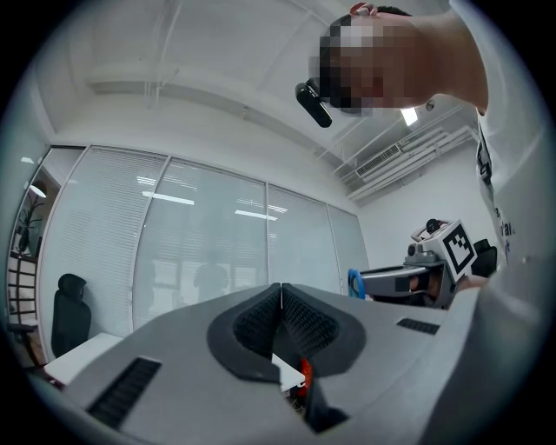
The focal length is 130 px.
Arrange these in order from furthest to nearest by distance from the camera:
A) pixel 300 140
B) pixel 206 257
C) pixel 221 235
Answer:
1. pixel 300 140
2. pixel 221 235
3. pixel 206 257

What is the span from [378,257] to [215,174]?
9.212ft

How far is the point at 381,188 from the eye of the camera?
88.20 inches

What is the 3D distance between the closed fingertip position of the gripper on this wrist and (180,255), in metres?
1.004

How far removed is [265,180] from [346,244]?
153.0cm

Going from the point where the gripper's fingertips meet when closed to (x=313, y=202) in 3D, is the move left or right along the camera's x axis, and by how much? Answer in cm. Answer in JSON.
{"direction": "right", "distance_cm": 47.7}

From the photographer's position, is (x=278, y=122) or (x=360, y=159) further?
(x=360, y=159)

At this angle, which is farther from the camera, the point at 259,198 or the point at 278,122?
the point at 278,122

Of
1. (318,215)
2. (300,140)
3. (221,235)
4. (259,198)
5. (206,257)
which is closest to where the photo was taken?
(206,257)

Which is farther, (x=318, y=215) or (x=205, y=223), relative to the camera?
(x=318, y=215)

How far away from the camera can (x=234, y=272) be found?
960 mm

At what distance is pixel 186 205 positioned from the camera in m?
0.928

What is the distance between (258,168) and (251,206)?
0.527 meters

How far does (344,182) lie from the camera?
106.37 inches

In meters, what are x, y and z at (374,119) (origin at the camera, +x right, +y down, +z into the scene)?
(1.530, -1.608, 1.503)

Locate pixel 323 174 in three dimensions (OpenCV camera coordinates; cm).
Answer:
(82.8, -85.1, 229.1)

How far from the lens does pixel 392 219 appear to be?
1.976m

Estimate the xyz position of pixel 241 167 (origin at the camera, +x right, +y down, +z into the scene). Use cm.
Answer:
(-41.2, -57.7, 134.7)

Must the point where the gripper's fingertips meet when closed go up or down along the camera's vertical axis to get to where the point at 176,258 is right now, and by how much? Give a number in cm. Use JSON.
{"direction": "down", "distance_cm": 21.8}

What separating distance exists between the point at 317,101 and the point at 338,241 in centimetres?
191.1

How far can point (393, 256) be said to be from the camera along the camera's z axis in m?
1.803

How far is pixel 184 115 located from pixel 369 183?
305.2cm

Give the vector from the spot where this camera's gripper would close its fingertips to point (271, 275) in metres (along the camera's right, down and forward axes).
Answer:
(-0.073, 0.441, 0.997)

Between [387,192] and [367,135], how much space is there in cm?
116.2

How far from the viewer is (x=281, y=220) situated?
4.543 feet

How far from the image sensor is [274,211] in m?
1.384

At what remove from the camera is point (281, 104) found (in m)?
1.409
